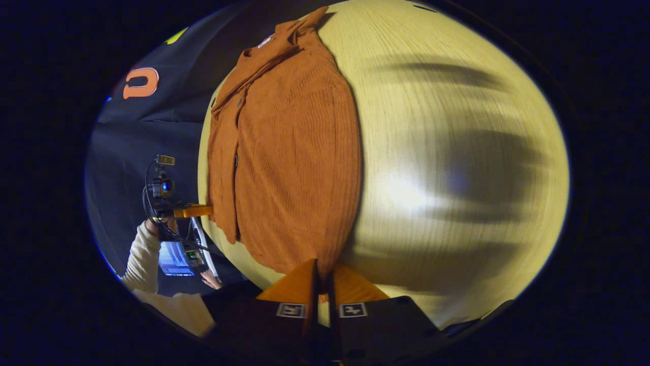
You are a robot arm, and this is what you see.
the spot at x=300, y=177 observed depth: 14.2 cm.
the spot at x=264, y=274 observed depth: 21.9 cm.
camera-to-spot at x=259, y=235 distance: 19.1 cm.
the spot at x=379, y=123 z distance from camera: 10.2 cm.
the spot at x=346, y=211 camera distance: 11.3 cm.
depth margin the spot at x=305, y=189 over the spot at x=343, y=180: 2.5 cm.
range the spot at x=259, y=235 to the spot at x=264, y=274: 9.7 cm.
